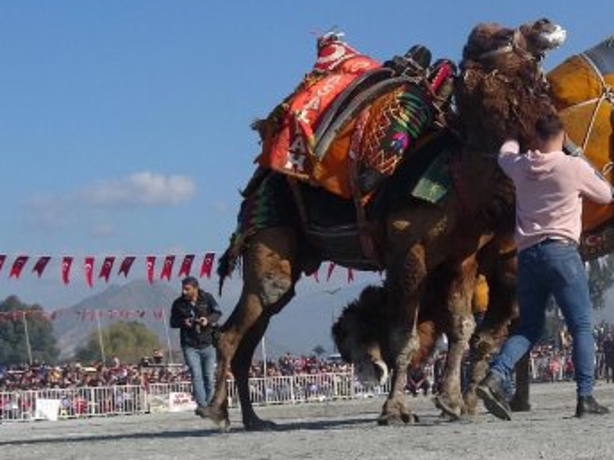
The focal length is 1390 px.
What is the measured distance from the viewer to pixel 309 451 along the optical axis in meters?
7.63

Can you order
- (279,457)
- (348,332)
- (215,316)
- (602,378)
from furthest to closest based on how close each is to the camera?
(602,378)
(215,316)
(348,332)
(279,457)

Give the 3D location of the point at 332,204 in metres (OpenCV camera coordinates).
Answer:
(0.20, -0.20, 10.51)

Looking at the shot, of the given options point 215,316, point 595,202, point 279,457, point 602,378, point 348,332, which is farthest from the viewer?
point 602,378

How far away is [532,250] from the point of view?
8.68 meters

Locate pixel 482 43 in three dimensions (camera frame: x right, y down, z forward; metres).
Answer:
(1.25, -1.33, 9.82)

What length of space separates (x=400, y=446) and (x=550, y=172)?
2.12 metres

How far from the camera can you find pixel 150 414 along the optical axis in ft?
81.4

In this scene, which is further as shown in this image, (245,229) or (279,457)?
(245,229)

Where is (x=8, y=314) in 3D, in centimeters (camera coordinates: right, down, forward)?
(-887, 252, 4225)

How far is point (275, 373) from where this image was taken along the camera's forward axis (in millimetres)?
36605

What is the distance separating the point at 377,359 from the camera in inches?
455

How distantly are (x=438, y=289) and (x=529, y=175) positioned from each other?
2.35m

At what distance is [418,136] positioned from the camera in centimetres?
1002

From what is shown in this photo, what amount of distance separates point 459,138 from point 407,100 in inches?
21.7

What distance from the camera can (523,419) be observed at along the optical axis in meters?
9.39

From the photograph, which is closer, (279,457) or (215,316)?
(279,457)

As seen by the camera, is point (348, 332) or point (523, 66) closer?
point (523, 66)

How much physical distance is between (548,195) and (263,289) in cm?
281

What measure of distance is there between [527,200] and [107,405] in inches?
864

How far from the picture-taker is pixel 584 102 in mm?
10298

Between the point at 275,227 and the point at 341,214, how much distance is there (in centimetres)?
56

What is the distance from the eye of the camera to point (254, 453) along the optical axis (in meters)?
7.82
